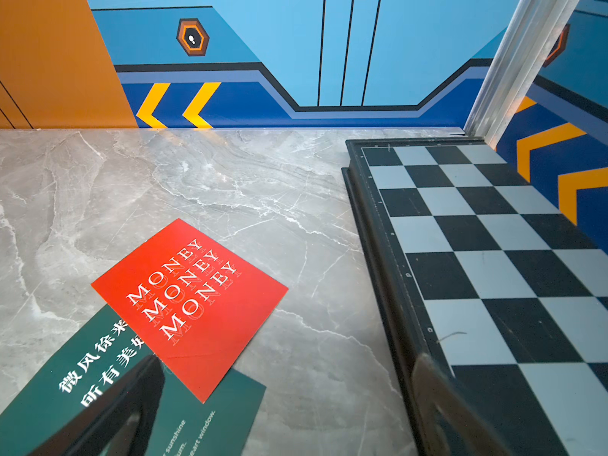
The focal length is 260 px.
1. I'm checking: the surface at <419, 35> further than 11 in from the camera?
yes
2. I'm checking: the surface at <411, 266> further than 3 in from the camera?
yes
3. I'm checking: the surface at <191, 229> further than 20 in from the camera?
no
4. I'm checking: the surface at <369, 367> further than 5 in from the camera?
yes
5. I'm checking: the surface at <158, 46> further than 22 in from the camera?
no
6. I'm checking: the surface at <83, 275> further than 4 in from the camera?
yes
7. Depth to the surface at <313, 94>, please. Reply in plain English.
Looks like 16 in.
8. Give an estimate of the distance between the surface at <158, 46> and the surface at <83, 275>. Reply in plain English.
It's about 13 in.
